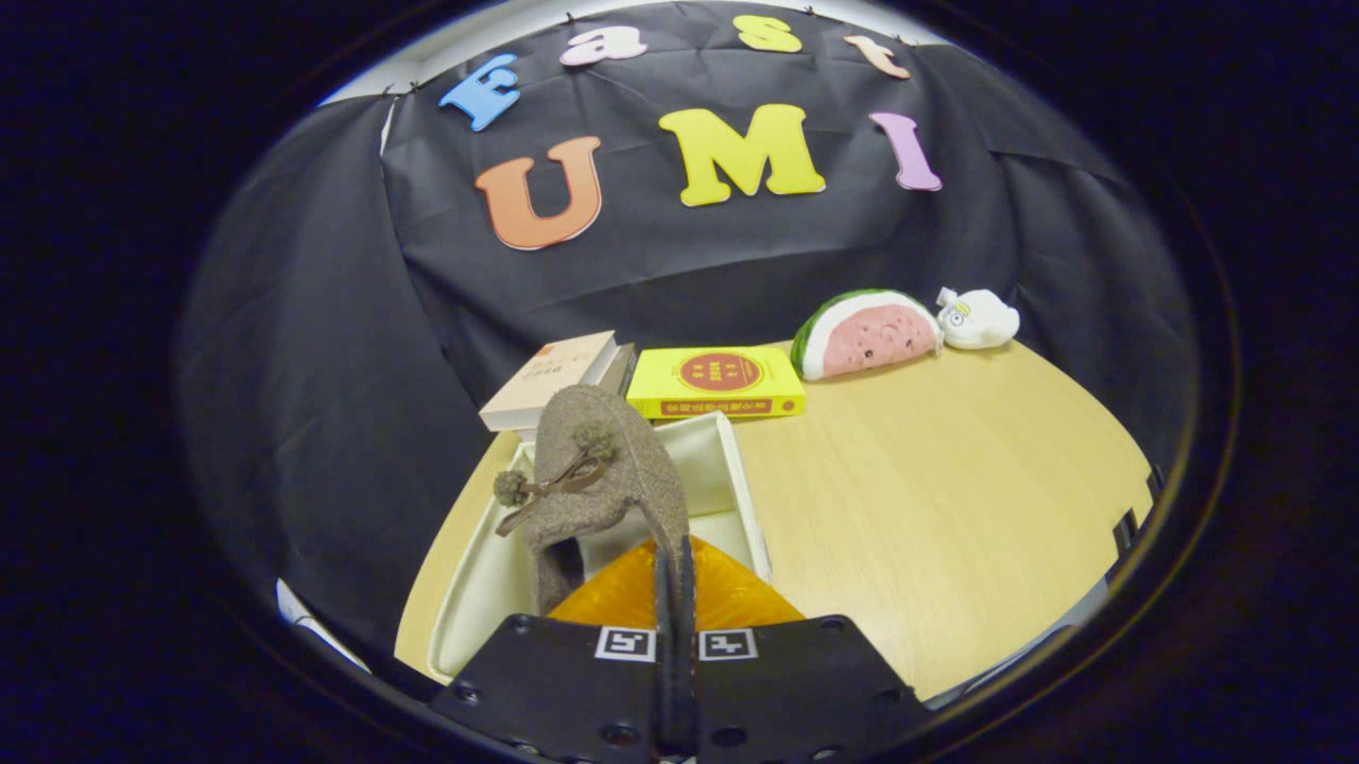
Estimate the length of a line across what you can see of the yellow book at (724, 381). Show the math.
Actual size ≈ 26.1 cm
Endpoints: (630, 384), (799, 380)
Size in pixels = √((799 - 630)² + (384 - 380)²) = 169 px
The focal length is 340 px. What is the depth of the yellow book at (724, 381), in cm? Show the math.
Distance = focal length × actual size / size in pixels = 340 × 26.1 / 169 = 52.5 cm
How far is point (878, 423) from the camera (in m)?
0.44
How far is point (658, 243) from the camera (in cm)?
73.3
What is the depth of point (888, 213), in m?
0.66
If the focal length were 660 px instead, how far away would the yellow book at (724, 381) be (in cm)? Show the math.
Distance = focal length × actual size / size in pixels = 660 × 26.1 / 169 = 101.9 cm
